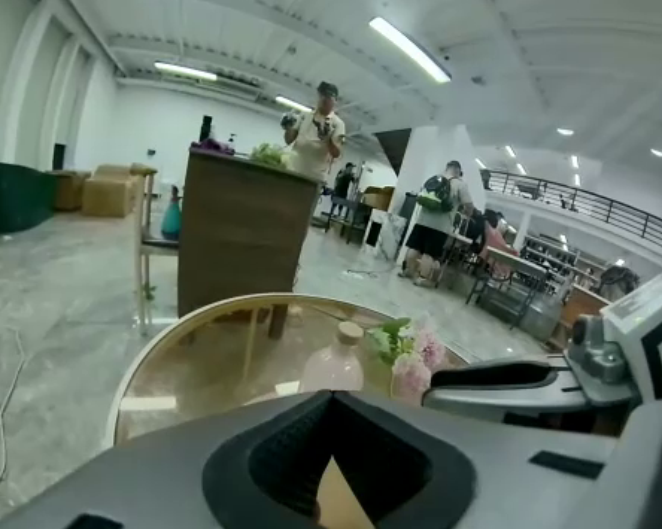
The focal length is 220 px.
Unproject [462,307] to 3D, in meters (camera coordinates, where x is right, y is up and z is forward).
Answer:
(1.574, -0.501, 2.431)

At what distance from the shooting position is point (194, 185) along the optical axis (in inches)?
24.53

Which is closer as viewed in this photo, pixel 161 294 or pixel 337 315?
pixel 337 315

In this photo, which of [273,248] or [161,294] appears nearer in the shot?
[273,248]

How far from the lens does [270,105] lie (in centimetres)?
406.7

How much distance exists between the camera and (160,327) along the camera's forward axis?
842 millimetres

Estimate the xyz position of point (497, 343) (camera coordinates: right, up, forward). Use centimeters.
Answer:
(151.1, -69.8, 169.8)

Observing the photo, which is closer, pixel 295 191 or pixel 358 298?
pixel 295 191

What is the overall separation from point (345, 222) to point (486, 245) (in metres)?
2.768

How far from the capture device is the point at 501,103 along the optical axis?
2.400m

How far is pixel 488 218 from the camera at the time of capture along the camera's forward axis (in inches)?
136.08

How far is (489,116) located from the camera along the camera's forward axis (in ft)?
9.128

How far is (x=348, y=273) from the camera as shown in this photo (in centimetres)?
243.7

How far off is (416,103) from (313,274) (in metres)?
3.365

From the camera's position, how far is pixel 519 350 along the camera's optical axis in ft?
5.441

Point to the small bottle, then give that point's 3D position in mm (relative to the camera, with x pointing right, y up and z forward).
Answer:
(331, 353), at (1, -105, 252)

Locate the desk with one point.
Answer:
(203, 364)

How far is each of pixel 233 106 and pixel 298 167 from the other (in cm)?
337.2

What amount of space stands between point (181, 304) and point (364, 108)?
508.2 centimetres
